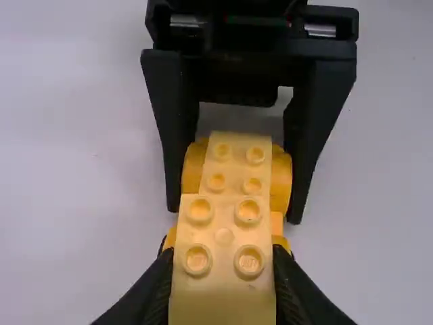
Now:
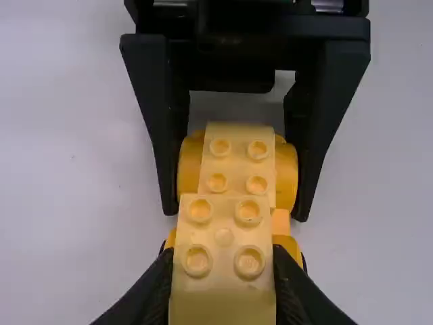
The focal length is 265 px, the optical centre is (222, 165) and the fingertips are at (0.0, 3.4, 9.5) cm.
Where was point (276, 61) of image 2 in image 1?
[274, 78]
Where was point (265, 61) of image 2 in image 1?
[265, 77]
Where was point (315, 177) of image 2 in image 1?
[307, 183]
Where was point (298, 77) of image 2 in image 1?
[295, 92]
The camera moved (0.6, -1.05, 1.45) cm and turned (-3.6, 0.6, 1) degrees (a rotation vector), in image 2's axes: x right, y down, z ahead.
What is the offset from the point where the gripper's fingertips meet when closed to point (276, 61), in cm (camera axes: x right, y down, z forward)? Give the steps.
In image 1: (274, 78)
Lens distortion: small
With the camera's turn undone = (274, 78) rotated by (3.6, -0.6, -1) degrees = (271, 58)
Parallax in x = 271 − 276 = -5 px, too small to triangulate
Estimated depth ≈ 12.5 cm
Right of the camera = (x − centre x) × depth / focal length = (276 − 222) × 12.5 / 265 = 2.5 cm
Down from the camera = (y − centre y) × depth / focal length = (61 − 165) × 12.5 / 265 = -4.9 cm
Offset = (right, down, depth) − fingertips = (2.5, -4.9, 12.5) − (0.0, 3.4, 9.5) = (2.5, -8.3, 3.0) cm
Between the fingers? no
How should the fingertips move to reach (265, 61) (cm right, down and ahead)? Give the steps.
In image 1: (265, 77)
Lens distortion: small
With the camera's turn undone = (265, 77) rotated by (3.6, -0.6, -1) degrees = (261, 58)
Parallax in x = 261 − 265 = -4 px, too small to triangulate
Estimated depth ≈ 12.7 cm
Right of the camera = (x − centre x) × depth / focal length = (265 − 222) × 12.7 / 265 = 2.1 cm
Down from the camera = (y − centre y) × depth / focal length = (61 − 165) × 12.7 / 265 = -5.0 cm
Offset = (right, down, depth) − fingertips = (2.1, -5.0, 12.7) − (0.0, 3.4, 9.5) = (2.1, -8.4, 3.2) cm
Between the fingers? no
